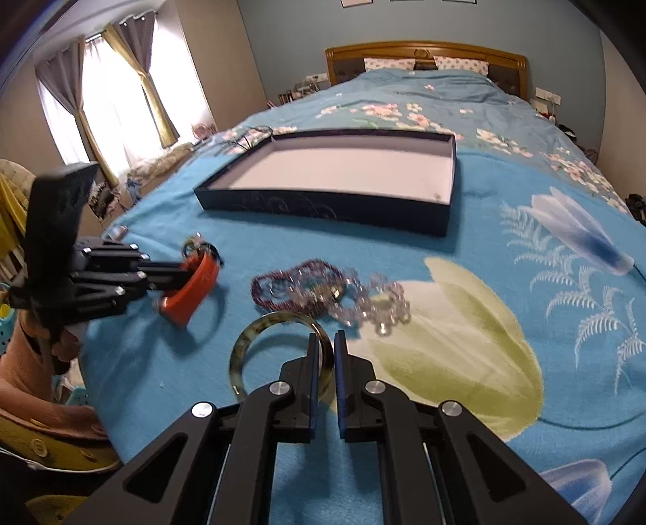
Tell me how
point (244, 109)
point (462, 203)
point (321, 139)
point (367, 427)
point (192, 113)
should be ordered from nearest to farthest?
point (367, 427) → point (462, 203) → point (321, 139) → point (192, 113) → point (244, 109)

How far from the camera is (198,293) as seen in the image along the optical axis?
0.15 m

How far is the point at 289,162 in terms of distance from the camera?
1.098 feet

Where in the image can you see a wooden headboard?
(428,53)

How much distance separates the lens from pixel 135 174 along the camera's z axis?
156.4 cm

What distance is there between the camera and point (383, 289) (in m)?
0.16

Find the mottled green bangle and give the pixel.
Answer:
(259,335)

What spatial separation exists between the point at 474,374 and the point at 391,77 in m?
2.00

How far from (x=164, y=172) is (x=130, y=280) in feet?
7.26

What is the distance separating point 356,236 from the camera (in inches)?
7.75

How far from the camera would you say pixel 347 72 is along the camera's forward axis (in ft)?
5.47

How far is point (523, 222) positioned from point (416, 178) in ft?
0.41

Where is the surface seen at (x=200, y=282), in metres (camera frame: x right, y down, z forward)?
(-0.083, 0.002, 0.152)

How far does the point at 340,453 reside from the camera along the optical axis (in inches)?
3.86

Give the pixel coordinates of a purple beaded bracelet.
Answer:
(283, 283)

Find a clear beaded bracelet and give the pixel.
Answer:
(376, 307)

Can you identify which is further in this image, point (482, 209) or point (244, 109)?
point (244, 109)

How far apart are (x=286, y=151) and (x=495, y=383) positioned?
0.41 meters

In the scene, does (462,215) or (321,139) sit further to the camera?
(321,139)

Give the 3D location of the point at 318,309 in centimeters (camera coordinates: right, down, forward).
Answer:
(-0.4, 1.8, 15.5)

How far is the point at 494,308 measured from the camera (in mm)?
128
